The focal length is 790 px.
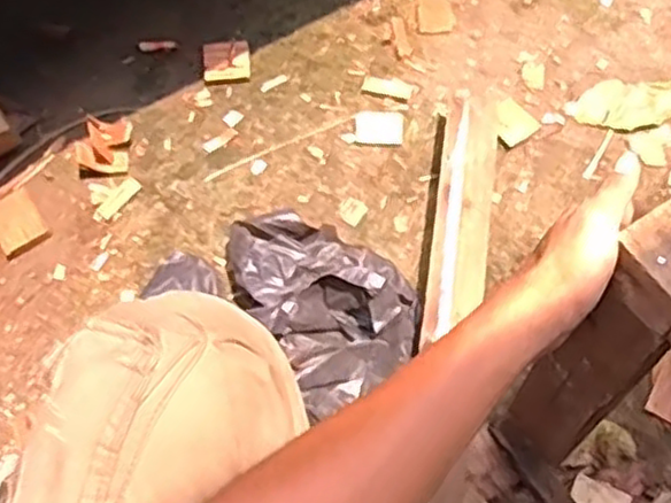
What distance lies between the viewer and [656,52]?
1051 mm

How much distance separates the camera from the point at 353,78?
3.384 ft

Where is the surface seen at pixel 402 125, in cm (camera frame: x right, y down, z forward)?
(8.5, -15.9, 100.4)

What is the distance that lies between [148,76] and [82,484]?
777 millimetres

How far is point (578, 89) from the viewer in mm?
1034

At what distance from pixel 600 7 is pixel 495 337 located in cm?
81.7

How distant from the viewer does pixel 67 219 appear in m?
0.958

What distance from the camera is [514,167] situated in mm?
977

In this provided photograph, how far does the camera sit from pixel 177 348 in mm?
363

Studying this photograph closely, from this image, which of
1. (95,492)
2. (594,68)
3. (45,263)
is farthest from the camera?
(594,68)

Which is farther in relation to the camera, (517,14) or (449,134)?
(517,14)

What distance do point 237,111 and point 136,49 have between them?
0.537 feet

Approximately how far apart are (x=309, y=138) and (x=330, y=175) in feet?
0.191

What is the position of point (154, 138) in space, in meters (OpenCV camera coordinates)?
(-0.227, -0.142, 1.003)

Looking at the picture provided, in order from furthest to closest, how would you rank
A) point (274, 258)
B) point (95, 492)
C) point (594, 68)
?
point (594, 68) → point (274, 258) → point (95, 492)

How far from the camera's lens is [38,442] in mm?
376

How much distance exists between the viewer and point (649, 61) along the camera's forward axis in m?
1.044

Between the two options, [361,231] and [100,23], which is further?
[100,23]

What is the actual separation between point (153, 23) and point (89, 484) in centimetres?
82.4

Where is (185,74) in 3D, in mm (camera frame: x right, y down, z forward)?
(-195, -231, 1039)

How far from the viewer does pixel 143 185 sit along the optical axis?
3.173 ft

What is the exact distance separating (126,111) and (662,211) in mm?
739
